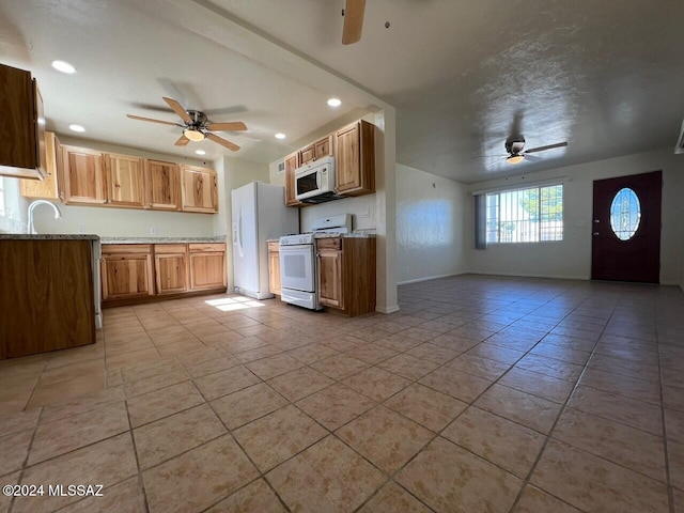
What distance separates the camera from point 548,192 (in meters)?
6.09

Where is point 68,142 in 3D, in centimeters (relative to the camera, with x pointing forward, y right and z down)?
(404, -395, -165)

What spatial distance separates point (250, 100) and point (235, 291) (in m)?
3.09

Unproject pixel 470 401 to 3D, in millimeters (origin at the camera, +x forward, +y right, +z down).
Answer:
(1388, 641, 721)

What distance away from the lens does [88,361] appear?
6.50 feet

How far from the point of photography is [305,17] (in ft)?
6.34

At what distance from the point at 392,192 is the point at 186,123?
8.28 ft

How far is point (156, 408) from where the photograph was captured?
1.37m

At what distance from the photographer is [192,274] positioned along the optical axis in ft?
15.0

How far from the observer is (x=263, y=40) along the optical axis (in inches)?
82.4

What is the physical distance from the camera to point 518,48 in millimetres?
2289

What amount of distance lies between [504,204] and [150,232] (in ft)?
24.8

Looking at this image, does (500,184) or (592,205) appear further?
(500,184)

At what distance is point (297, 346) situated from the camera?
7.13 ft

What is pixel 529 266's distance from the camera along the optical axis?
6.38m

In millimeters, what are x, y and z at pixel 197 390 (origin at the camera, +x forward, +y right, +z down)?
(1535, -798, 739)

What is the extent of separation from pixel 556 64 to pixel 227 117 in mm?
3477

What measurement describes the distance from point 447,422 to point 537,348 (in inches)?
50.8

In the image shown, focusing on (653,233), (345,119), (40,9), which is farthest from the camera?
(653,233)

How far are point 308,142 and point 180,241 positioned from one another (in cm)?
256

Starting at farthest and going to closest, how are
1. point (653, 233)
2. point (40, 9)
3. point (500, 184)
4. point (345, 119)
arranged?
point (500, 184)
point (653, 233)
point (345, 119)
point (40, 9)

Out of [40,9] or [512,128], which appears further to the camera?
[512,128]

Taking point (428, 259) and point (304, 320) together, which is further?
point (428, 259)
